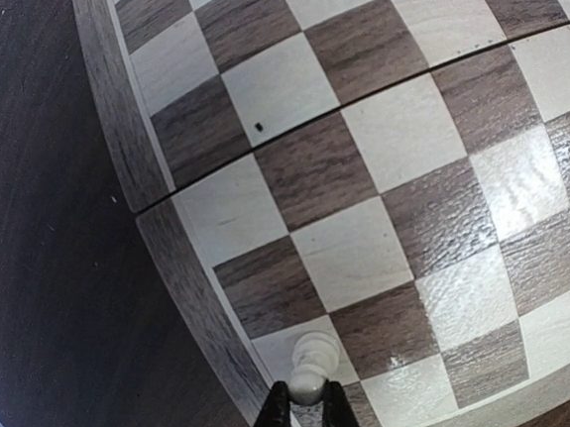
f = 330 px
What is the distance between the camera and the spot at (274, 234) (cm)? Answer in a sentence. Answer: The range from the camera to the spot at (274, 234) is 10.7 cm.
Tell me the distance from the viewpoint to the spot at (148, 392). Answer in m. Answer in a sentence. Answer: The depth of the spot at (148, 392) is 0.163 m.
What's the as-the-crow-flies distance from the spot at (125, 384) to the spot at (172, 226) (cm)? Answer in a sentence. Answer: The distance separating the spot at (125, 384) and the spot at (172, 226) is roughly 12.4 cm.
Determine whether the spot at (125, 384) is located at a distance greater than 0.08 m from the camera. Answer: Yes.
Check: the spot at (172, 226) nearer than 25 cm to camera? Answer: Yes.
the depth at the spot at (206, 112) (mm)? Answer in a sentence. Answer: Looking through the camera, the spot at (206, 112) is about 107 mm away.
